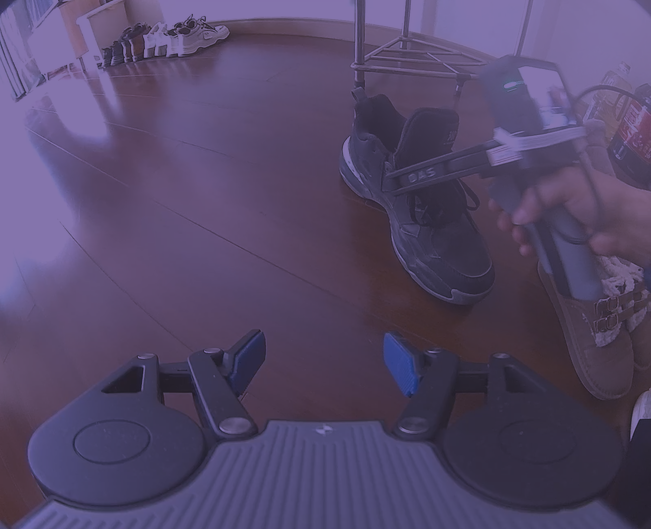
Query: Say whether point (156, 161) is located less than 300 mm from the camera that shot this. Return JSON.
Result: {"answer": false}
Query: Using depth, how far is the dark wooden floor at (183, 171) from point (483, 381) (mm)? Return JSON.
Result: {"answer_mm": 557}
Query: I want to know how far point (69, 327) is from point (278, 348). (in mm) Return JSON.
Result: {"answer_mm": 342}
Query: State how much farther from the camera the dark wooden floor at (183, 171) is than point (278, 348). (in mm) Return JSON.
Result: {"answer_mm": 159}
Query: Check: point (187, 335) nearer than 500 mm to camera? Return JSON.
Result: {"answer": true}
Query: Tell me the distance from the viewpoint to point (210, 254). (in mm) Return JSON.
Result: {"answer_mm": 399}
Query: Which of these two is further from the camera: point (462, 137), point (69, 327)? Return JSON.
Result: {"answer": "point (462, 137)"}
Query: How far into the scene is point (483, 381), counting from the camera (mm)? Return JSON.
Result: {"answer_mm": 88}
